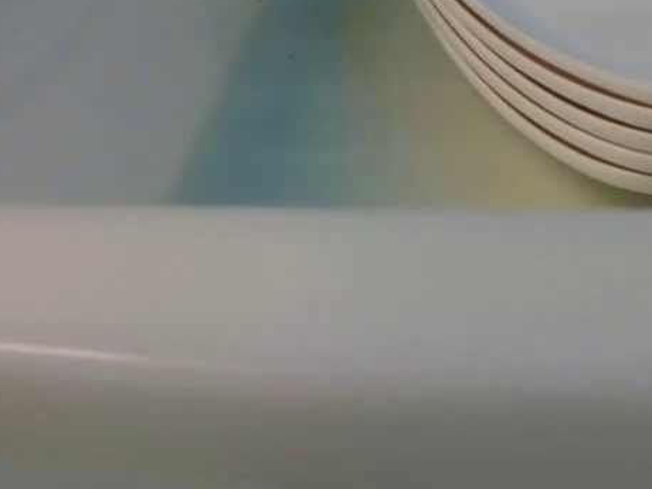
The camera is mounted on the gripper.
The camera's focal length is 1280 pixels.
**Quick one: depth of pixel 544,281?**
4.7 inches

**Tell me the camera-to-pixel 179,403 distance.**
4.8 inches

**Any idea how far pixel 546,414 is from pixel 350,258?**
1.0 inches

